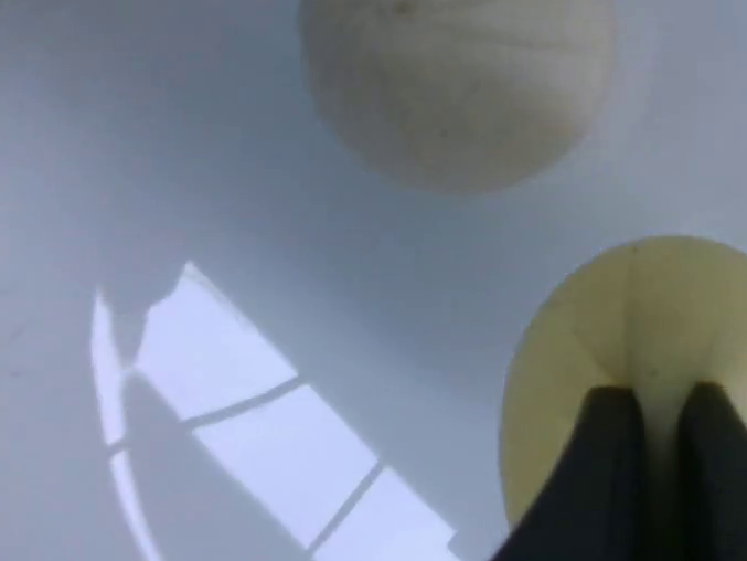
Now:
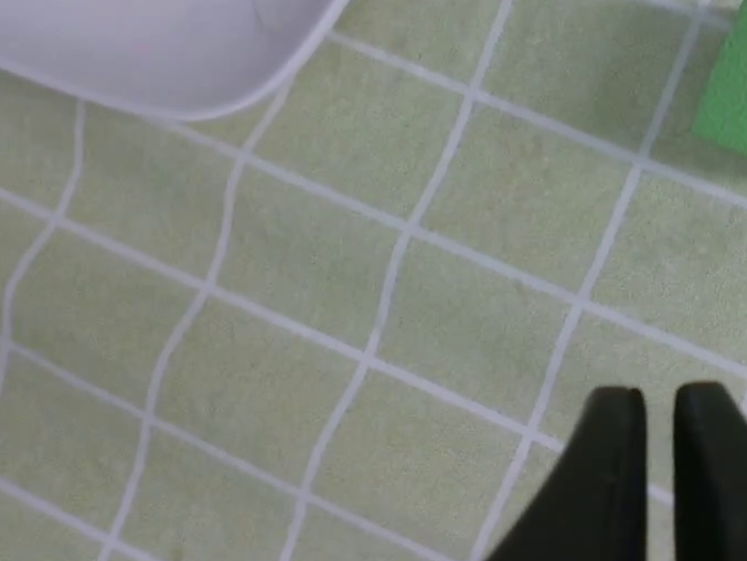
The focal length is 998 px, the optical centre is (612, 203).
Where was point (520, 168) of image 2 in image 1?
out of view
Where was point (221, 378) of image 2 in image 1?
out of view
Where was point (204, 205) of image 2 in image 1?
out of view
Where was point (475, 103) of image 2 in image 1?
out of view
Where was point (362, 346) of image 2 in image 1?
out of view
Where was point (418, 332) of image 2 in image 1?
out of view
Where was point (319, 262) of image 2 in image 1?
out of view
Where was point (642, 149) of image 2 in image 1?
out of view
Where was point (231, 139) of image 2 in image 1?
out of view
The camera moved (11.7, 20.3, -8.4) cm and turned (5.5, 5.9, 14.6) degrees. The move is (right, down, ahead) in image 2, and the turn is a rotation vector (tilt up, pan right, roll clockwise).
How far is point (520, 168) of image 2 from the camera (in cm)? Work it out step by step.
Same point in image 1: out of view, so can't triangulate
Estimated depth ≈ 26.4 cm
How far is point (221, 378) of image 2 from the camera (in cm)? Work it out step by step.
Same point in image 1: out of view, so can't triangulate
Estimated depth ≈ 27.7 cm
